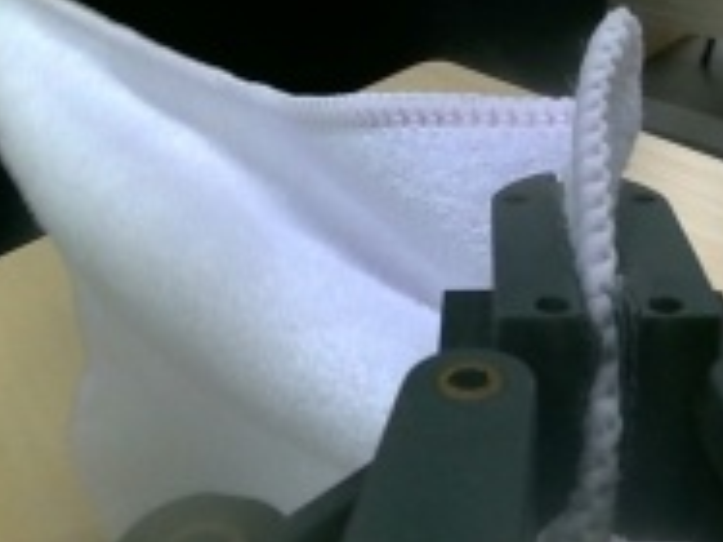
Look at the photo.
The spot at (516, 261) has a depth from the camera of 8.8 centimeters.
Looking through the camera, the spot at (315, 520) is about 6.8 centimeters away.
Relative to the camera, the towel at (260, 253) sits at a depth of 19.0 centimeters.
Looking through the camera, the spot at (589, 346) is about 8.1 centimeters away.
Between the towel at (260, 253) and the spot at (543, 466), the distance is 11.7 centimeters.
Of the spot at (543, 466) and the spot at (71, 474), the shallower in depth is the spot at (543, 466).
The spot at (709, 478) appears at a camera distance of 7.5 centimeters.
